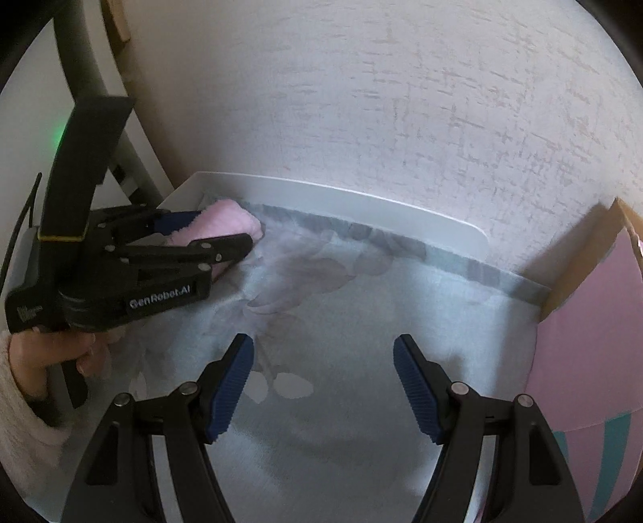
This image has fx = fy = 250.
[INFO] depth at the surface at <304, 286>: 7.3 inches
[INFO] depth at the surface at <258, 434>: 5.0 inches
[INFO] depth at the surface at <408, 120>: 4.6 inches
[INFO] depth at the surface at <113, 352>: 6.1 inches
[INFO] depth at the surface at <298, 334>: 6.4 inches
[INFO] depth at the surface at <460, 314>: 6.2 inches
